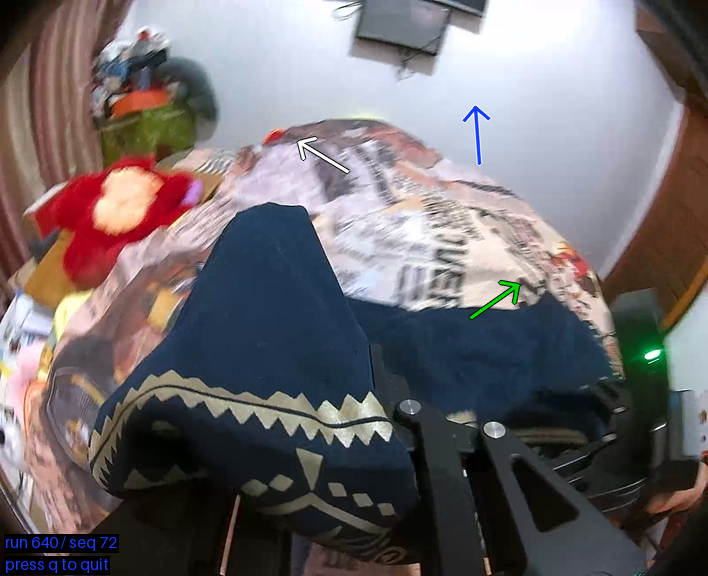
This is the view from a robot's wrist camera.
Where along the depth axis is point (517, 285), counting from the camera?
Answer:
That's 12.6 inches.
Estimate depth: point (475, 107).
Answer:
42.6 inches, roughly.
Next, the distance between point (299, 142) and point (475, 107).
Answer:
About 43.9 inches.
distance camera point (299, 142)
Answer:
20.5 inches or so.
